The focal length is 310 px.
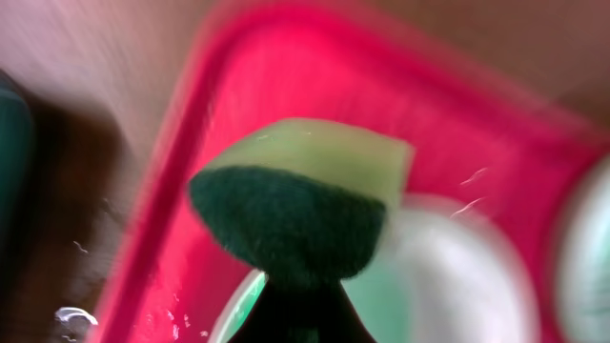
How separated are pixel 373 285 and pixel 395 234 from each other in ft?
0.102

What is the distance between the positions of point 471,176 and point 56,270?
0.745 ft

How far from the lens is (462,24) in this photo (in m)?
0.187

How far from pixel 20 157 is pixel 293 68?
13.0 cm

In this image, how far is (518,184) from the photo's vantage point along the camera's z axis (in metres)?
0.199

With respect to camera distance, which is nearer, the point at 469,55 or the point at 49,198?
the point at 49,198

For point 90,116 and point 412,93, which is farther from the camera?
point 412,93

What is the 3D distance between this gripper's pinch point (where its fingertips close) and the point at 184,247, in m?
0.083

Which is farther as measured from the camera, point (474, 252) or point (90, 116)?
point (474, 252)

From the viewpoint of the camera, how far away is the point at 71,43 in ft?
0.457

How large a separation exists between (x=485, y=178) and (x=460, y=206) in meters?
0.024

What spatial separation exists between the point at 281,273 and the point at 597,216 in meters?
0.232

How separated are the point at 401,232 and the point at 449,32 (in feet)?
0.405

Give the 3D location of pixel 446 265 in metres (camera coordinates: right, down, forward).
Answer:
(0.085, 0.056, 0.185)

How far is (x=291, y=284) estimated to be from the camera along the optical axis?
0.253 feet

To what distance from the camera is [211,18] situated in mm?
153

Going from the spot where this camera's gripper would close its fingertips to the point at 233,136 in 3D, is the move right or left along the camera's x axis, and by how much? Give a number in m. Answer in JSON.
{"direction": "left", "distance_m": 0.035}

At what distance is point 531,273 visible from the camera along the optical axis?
0.677 ft

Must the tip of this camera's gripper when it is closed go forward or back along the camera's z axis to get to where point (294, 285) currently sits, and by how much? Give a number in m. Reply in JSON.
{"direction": "back", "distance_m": 0.018}

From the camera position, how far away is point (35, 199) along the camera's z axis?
13.7 cm

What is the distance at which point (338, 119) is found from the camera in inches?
6.62

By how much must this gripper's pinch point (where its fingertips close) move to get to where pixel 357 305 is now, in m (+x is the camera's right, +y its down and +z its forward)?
(0.030, 0.040, 0.077)

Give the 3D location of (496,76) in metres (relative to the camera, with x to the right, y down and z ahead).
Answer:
(0.121, -0.061, 0.195)

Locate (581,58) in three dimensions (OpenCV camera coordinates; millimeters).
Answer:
(190, -79, 211)

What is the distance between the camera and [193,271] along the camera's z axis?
0.155 meters
